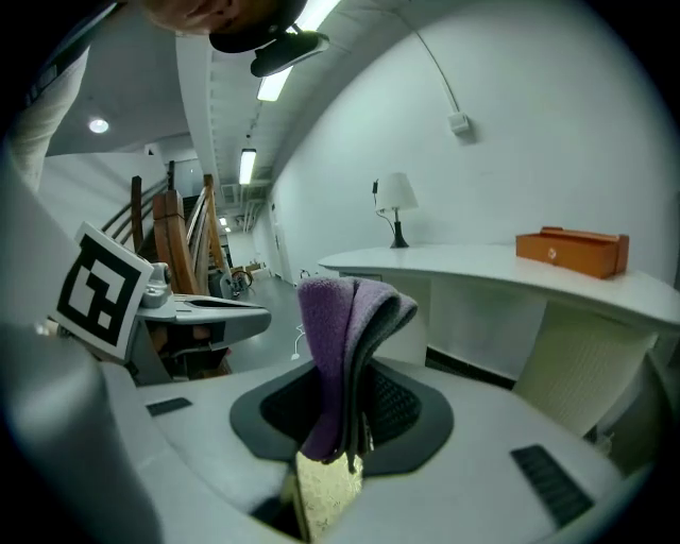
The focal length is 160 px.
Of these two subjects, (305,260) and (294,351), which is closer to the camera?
(294,351)

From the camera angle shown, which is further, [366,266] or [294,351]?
[294,351]

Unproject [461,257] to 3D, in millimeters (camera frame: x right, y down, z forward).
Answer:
(334, -49, 386)

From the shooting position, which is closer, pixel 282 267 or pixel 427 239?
pixel 427 239

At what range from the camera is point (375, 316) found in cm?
9.0

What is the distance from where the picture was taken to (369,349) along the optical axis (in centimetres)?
8.6

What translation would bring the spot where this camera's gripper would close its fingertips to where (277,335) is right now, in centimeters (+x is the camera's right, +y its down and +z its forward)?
(-64.4, 55.8, 141.2)

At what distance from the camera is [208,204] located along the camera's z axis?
208.5cm

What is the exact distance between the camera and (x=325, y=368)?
0.276ft

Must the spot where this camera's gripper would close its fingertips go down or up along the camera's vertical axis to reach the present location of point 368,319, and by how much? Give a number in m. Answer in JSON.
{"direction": "up", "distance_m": 0.029}

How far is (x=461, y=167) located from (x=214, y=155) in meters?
3.005

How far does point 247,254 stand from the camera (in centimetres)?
467.8

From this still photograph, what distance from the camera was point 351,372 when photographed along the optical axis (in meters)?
0.083

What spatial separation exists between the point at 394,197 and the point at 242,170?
9.205 feet

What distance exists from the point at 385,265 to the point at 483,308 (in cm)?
62.7

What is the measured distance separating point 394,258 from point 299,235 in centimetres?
209.2

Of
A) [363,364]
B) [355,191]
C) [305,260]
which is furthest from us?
[305,260]

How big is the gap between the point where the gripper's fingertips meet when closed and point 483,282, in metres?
0.268

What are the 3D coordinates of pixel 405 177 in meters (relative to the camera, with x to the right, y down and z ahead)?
(0.298, -0.458, 0.659)

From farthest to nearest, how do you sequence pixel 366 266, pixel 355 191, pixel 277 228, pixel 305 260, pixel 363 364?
pixel 277 228 > pixel 305 260 > pixel 355 191 > pixel 366 266 > pixel 363 364

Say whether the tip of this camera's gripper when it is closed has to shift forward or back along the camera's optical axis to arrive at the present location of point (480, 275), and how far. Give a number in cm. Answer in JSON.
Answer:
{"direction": "forward", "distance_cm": 11.6}

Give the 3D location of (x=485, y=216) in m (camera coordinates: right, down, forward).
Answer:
(0.629, -0.260, 0.544)

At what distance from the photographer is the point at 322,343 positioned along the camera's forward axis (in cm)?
8.6

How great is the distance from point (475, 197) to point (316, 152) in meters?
1.613

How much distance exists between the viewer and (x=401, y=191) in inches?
25.91

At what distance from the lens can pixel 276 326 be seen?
1.692m

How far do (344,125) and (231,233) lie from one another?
473.3cm
